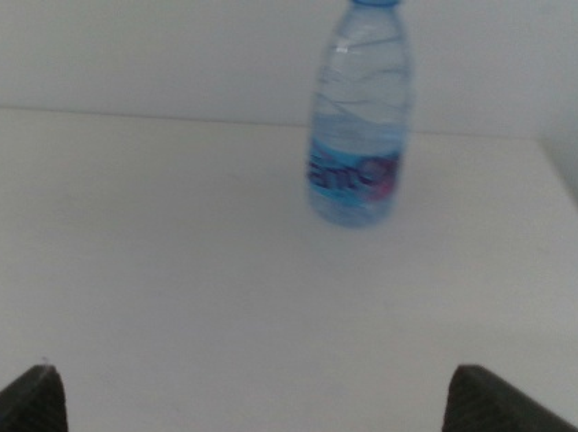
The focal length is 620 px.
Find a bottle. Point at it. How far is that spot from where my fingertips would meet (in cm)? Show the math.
Where the fingertips would meet: at (257, 411), depth ≈ 11.9 cm
Bottle: at (364, 91), depth ≈ 38.3 cm
Ahead = object depth - fingertip depth = 38.3 - 11.9 = 26.4 cm
Right of the fingertips ≈ 8.1 cm
Down from the fingertips ≈ -12.7 cm
Distance = √(ahead² + right² + down²) = √(26.4² + 8.1² + (-12.7)²) = 30.4 cm
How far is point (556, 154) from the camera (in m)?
0.56
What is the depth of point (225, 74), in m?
0.55
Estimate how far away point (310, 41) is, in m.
0.53
